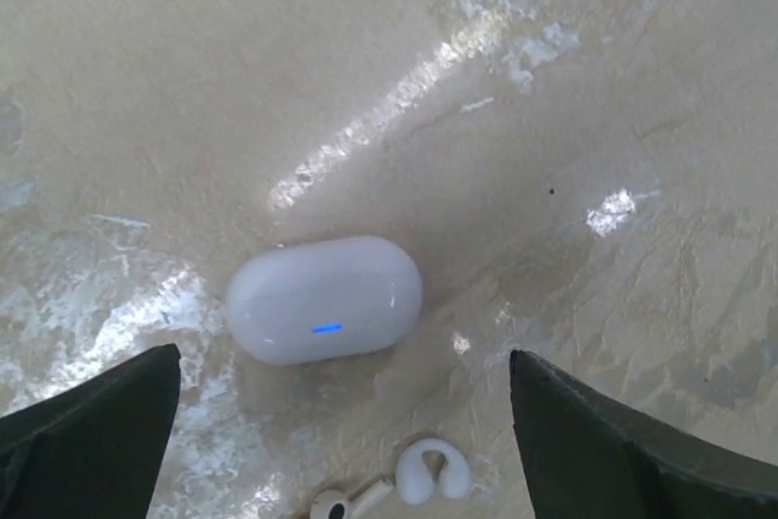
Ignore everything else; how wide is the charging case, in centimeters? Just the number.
4
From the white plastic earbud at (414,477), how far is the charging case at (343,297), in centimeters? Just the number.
7
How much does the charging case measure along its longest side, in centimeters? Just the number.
7
